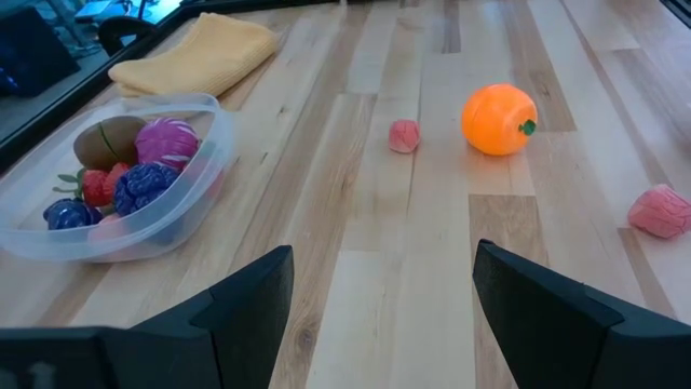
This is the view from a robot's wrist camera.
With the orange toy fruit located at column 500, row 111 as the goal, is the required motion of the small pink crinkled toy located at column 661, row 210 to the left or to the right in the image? left
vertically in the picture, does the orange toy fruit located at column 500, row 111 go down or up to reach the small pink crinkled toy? down
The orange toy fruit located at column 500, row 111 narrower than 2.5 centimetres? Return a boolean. false
